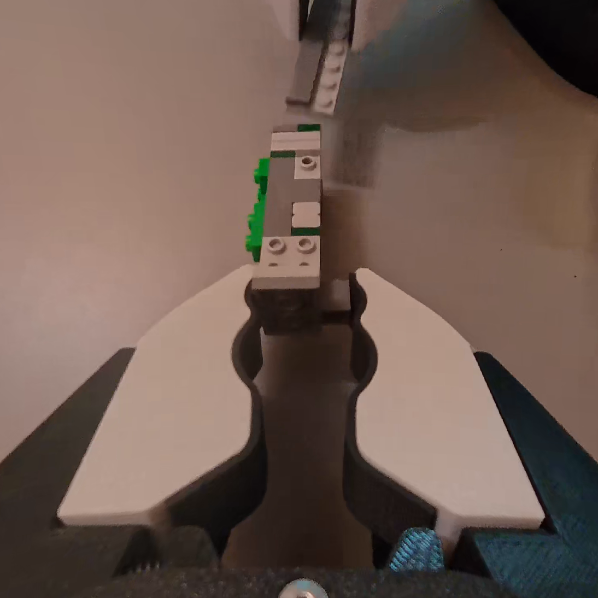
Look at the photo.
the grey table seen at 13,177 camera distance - 17.8 cm
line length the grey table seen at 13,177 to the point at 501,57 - 21.2 cm
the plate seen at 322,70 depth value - 15.5 cm
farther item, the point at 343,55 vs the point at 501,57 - The point at 501,57
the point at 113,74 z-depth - 19.3 cm
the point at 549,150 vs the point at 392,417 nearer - The point at 392,417
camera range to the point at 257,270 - 11.4 cm
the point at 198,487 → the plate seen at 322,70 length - 14.2 cm
